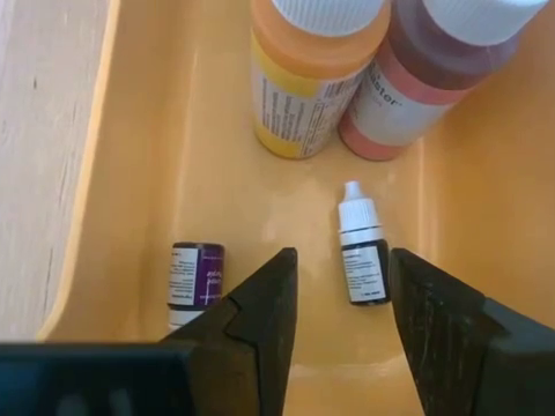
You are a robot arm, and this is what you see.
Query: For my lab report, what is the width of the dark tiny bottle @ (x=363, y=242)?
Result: Around 17 millimetres.
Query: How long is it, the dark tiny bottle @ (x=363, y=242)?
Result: Around 50 millimetres.
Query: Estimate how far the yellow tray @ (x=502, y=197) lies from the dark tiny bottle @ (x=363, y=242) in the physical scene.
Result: Around 55 millimetres.
